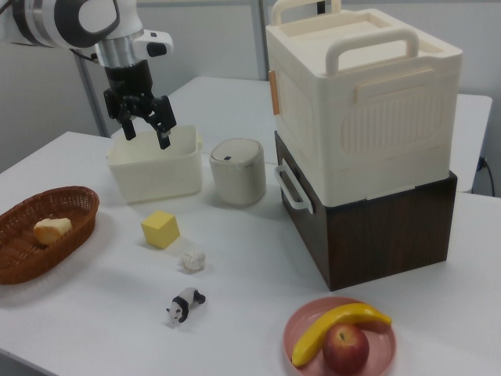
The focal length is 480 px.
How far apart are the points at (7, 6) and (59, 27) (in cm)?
10.3
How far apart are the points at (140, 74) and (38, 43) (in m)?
0.17
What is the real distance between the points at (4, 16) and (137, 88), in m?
0.22
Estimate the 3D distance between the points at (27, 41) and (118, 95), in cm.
16.4
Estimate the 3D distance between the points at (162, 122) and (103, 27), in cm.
19.6
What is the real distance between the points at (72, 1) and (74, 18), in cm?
2.3
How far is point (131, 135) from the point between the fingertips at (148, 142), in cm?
4.4
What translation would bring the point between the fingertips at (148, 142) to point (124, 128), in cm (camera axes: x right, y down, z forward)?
-4.7, -2.7, 0.0
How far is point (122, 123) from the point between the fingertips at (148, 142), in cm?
6.2
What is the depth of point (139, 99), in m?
0.85
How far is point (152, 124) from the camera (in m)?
0.87
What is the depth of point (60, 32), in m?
0.67
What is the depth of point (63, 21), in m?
0.67
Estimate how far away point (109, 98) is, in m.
0.90
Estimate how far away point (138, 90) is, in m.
0.83
